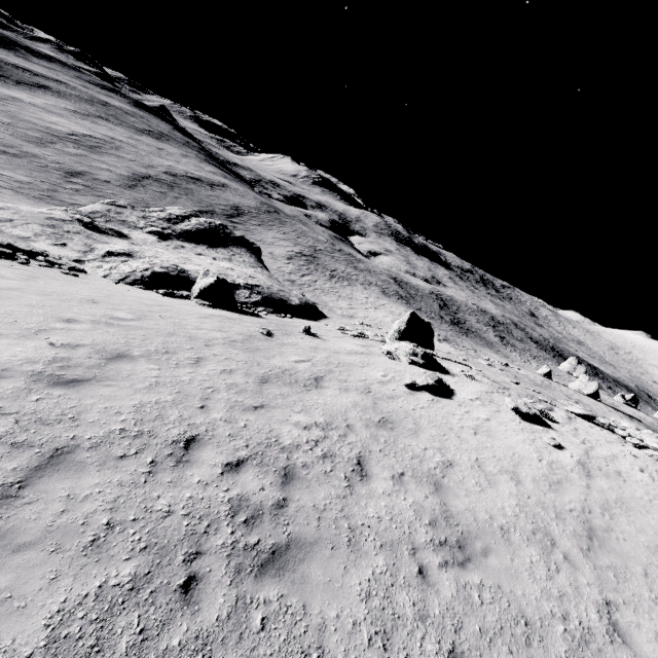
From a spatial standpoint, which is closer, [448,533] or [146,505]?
[146,505]

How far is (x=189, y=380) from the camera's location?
29.8 feet

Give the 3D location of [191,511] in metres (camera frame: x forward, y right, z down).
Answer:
(5.50, -2.29, 3.05)

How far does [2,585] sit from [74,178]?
59.9m

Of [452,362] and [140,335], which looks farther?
[452,362]

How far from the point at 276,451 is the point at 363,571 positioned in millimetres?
2952

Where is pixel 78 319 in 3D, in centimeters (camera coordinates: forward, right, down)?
(1060, -807, -31)

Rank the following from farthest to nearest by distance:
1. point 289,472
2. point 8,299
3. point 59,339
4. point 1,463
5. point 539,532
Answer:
1. point 8,299
2. point 59,339
3. point 539,532
4. point 289,472
5. point 1,463

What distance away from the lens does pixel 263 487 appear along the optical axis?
652 centimetres

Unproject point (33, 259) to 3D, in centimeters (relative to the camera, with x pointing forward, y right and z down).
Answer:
(1800, -1617, -380)

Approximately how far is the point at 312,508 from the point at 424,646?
2.66m

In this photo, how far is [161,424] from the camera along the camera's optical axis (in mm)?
7082

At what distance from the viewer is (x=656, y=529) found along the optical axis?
950 centimetres

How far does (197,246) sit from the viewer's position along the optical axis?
37562 millimetres

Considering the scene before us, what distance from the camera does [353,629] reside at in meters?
4.83

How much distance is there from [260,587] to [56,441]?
14.1 feet

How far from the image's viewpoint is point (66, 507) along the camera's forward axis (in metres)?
4.84

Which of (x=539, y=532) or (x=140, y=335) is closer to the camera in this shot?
(x=539, y=532)

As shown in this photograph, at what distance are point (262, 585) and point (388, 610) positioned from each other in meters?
2.10

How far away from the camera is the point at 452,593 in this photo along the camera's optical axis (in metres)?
5.96

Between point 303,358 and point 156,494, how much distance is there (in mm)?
8568

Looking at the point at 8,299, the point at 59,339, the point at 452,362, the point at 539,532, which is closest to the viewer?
the point at 539,532

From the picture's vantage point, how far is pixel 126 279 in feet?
64.2
